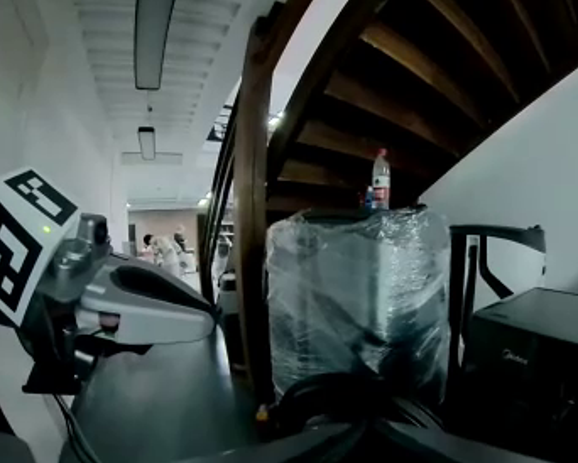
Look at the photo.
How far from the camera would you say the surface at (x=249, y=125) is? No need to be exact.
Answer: ~147 centimetres
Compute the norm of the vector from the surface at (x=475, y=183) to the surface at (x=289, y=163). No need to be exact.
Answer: ~127 centimetres
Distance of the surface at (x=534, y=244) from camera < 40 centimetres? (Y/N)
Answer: N
